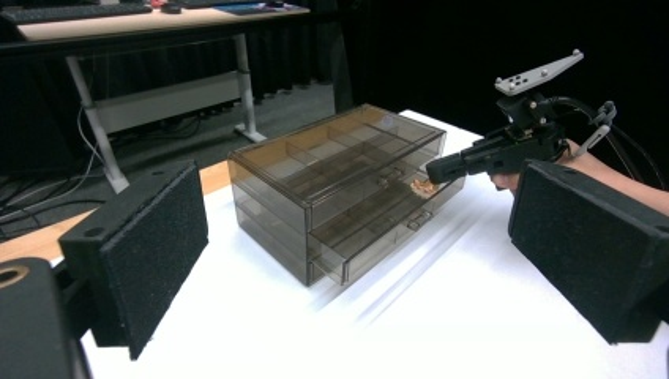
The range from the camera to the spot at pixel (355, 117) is 49.5 cm.
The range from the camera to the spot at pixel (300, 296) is 34.5 cm.
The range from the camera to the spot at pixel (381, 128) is 48.5 cm.
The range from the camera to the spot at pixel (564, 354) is 29.4 cm.
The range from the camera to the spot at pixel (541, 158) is 34.5 cm.
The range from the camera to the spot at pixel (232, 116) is 235.8 cm.
